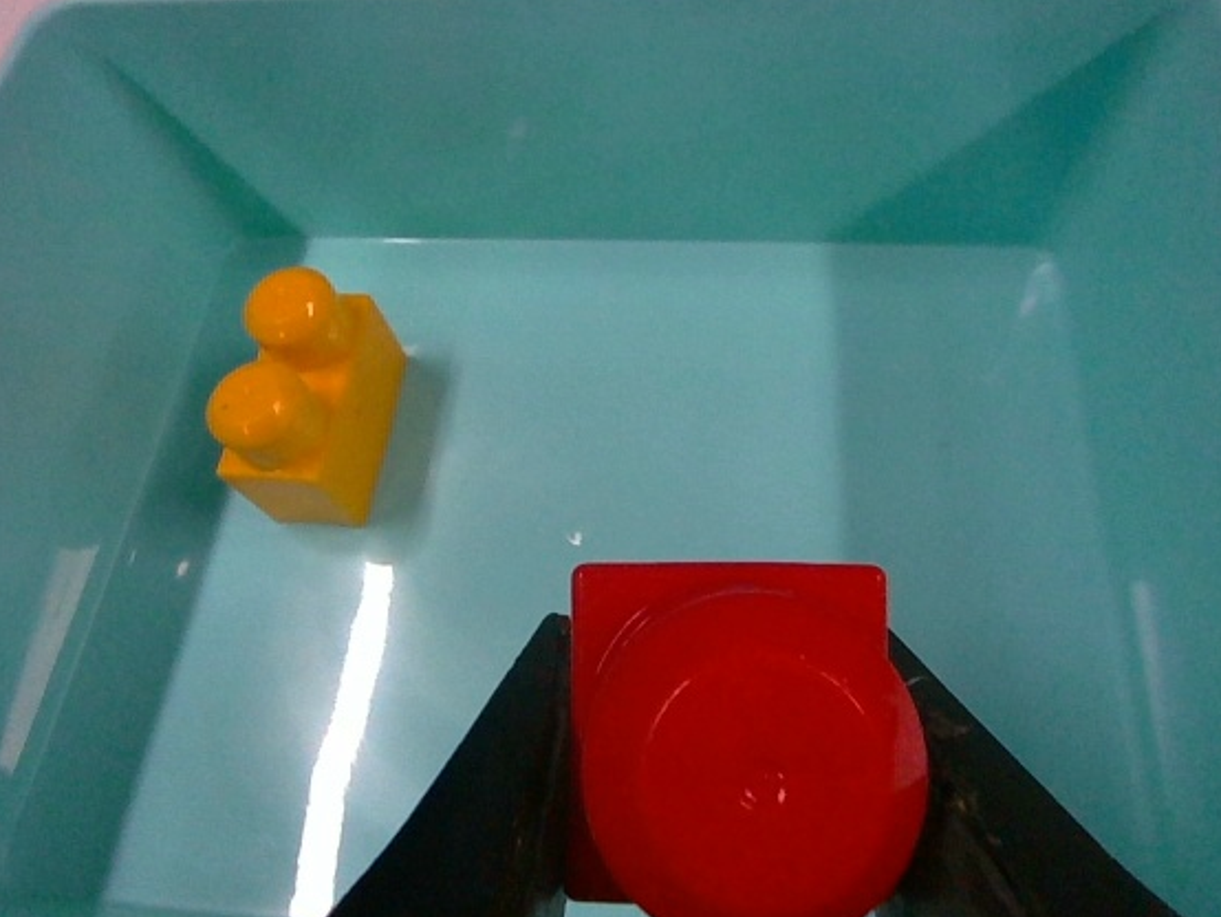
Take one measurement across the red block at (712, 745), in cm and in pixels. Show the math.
Real span ≈ 2.9 cm
Endpoints: (574, 745), (926, 745)
Span in pixels = 926 - 574 = 352 px
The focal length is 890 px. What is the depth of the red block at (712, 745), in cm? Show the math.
Depth = focal length × real span / span in pixels = 890 × 2.9 / 352 = 7.3 cm
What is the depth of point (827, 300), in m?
0.290
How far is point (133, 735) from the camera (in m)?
0.248
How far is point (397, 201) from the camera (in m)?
0.301
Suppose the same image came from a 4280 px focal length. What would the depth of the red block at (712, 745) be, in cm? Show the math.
Depth = focal length × real span / span in pixels = 4280 × 2.9 / 352 = 35.3 cm
